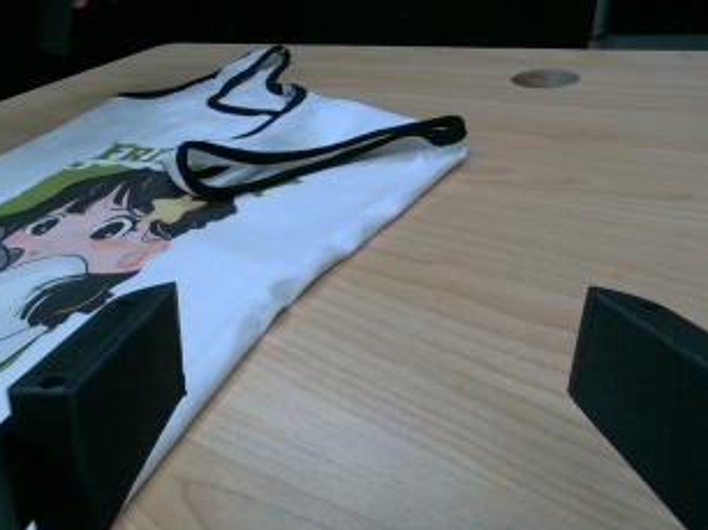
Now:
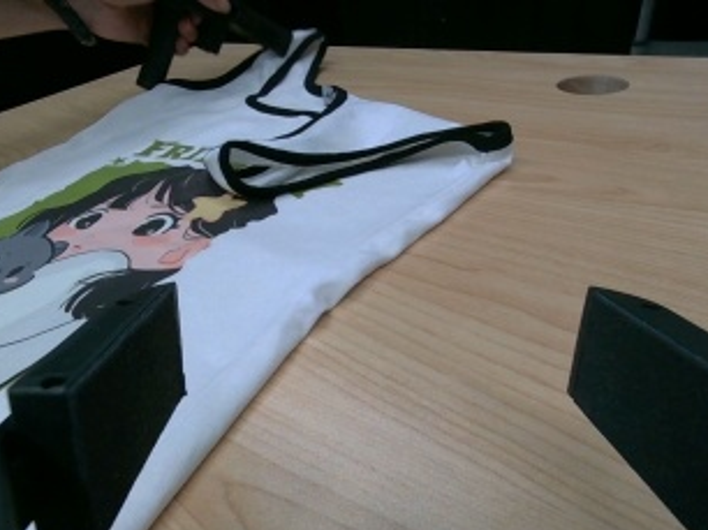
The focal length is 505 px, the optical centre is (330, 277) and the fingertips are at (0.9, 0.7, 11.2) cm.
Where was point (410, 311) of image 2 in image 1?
[367, 304]
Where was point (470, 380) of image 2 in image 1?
[426, 370]
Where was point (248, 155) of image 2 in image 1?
[206, 156]
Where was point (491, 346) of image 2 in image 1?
[445, 335]
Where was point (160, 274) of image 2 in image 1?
[120, 277]
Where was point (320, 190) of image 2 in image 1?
[280, 188]
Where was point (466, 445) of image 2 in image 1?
[420, 433]
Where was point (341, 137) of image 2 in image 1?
[300, 135]
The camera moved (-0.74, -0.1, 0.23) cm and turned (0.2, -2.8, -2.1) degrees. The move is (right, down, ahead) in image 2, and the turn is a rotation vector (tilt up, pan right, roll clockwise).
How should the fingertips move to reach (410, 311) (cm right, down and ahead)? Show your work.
Same point in image 1: (367, 304)
Lens distortion: small
With the camera's turn undone = (367, 304) rotated by (-0.2, 2.8, 2.1) degrees = (391, 308)
Disparity in x = 391 - 410 = -19 px
Pixels from centre = 391 - 330 = 61 px
Depth = (focal length * move right - pixels from centre * move ahead) / disparity = (505 * (-0.74) - 61 * 0.23) / (-19) = (-373.7 - 14.03) / (-19) = -387.73 / (-19) = 20.4 cm
Right of the camera = (x - centre x) * depth / focal length = (410 - 330) * 20.4 / 505 = 3.2 cm
Down from the camera = (y - centre y) * depth / focal length = (311 - 277) * 20.4 / 505 = 1.4 cm
Offset = (right, down, depth) - fingertips = (3.2, 1.4, 20.4) - (0.9, 0.7, 11.2) = (2.3, 0.7, 9.2) cm
Between the fingers? no
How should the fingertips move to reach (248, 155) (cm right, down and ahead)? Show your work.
Same point in image 1: (206, 156)
Lens distortion: small
With the camera's turn undone = (206, 156) rotated by (-0.2, 2.8, 2.1) degrees = (236, 155)
Disparity in x = 236 - 248 = -12 px
Pixels from centre = 236 - 330 = -94 px
Depth = (focal length * move right - pixels from centre * move ahead) / disparity = (505 * (-0.74) - (-94) * 0.23) / (-12) = (-373.7 - (-21.62)) / (-12) = -352.08 / (-12) = 29.3 cm
Right of the camera = (x - centre x) * depth / focal length = (248 - 330) * 29.3 / 505 = -4.8 cm
Down from the camera = (y - centre y) * depth / focal length = (155 - 277) * 29.3 / 505 = -7.1 cm
Offset = (right, down, depth) - fingertips = (-4.8, -7.1, 29.3) - (0.9, 0.7, 11.2) = (-5.7, -7.8, 18.1) cm
Between the fingers? no
